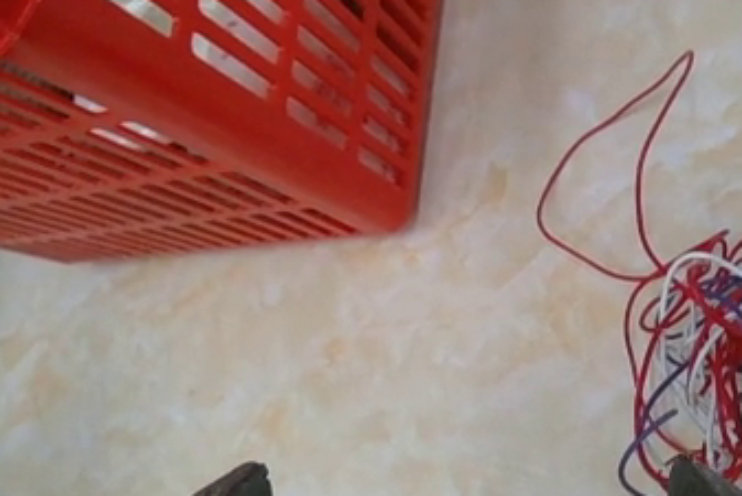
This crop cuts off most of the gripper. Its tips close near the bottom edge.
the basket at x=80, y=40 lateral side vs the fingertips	Left.
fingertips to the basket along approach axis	133 millimeters.
